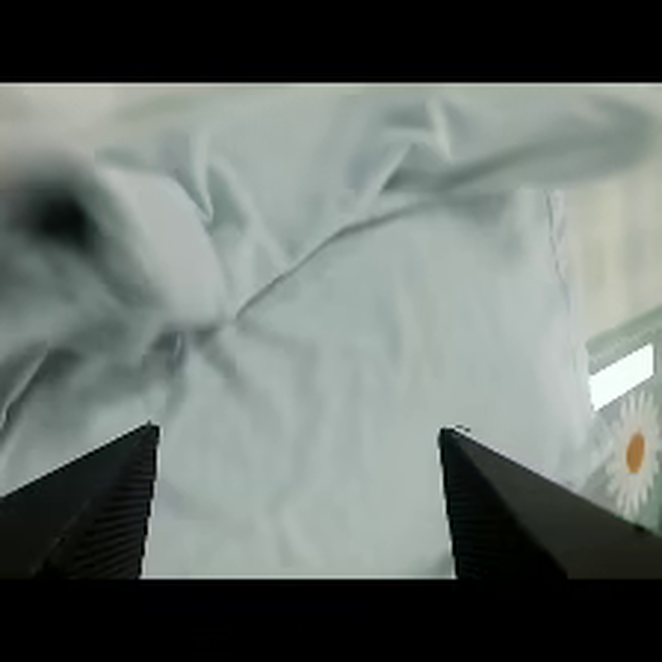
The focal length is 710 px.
How much is the distance from the spot at [223, 166] to the spot at [196, 231]? [mm] Answer in a sentence.
As the crow flies, the spot at [223, 166] to the spot at [196, 231] is 35 millimetres.
From this vantage point, how far off is the spot at [214, 137]? [mm] Answer in a sentence.
The spot at [214, 137] has a depth from the camera of 328 millimetres.
For this image, determine the depth of the spot at [297, 462]. [mm] Answer in a sentence.
Relative to the camera, the spot at [297, 462] sits at a depth of 372 millimetres.
